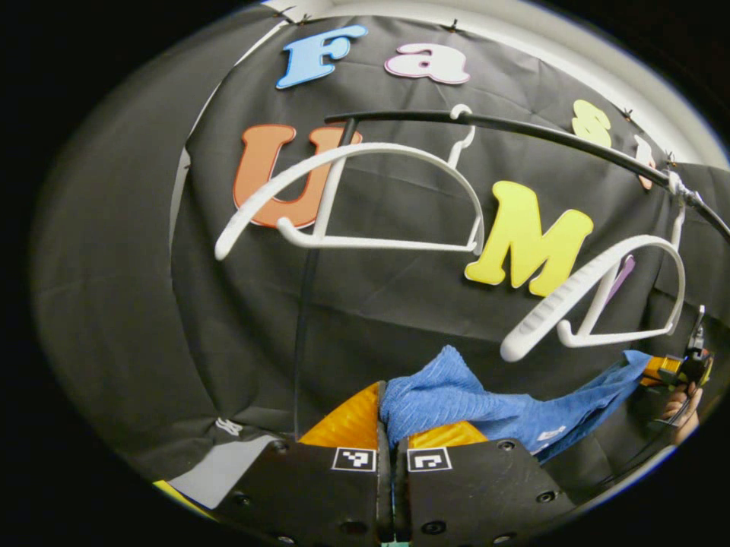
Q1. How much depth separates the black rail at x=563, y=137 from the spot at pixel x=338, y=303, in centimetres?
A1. Around 45.3 cm

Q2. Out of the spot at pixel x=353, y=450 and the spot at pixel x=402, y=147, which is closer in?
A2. The spot at pixel x=353, y=450

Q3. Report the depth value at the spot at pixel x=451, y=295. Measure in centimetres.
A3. Around 56.3 cm

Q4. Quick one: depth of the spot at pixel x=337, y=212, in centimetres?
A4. Around 51.6 cm

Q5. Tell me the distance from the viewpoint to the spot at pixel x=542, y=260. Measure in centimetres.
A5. Around 50.8 cm

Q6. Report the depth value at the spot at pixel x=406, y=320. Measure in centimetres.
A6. Around 58.6 cm

